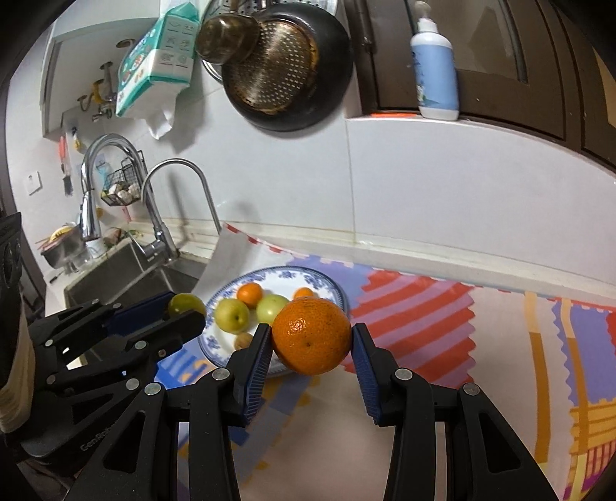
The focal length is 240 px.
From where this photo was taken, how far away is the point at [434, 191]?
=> 11.5 in.
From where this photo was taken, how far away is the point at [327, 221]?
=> 16.1 in.
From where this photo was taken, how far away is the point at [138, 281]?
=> 20.6 in.
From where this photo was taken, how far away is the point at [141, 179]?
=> 17.8 in.
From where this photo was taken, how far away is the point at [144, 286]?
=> 19.9 in.
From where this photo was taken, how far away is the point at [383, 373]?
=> 3.0 in.
